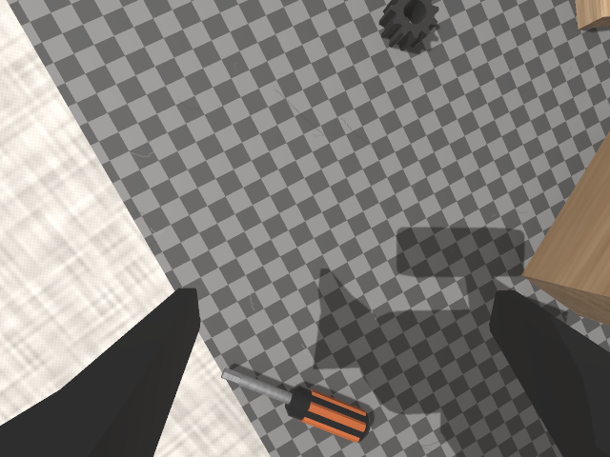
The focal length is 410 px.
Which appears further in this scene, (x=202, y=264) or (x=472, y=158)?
(x=472, y=158)

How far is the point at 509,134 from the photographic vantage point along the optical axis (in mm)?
260

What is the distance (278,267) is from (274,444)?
108mm

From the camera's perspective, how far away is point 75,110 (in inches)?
8.56

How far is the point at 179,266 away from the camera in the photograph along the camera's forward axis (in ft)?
0.758

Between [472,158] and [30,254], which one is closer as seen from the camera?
[30,254]

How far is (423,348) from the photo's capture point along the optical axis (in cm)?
25.9

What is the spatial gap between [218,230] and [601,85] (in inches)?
10.50

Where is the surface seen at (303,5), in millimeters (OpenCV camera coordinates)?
(-1, -129, 234)

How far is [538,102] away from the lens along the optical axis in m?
0.262

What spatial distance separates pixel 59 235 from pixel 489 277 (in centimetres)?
25.8

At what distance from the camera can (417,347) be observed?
258mm

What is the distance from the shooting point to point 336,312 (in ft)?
0.814

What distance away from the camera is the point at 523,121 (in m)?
0.261

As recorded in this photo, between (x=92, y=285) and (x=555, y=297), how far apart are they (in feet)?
0.940

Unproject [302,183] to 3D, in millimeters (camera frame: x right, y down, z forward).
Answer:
(-1, -27, 240)
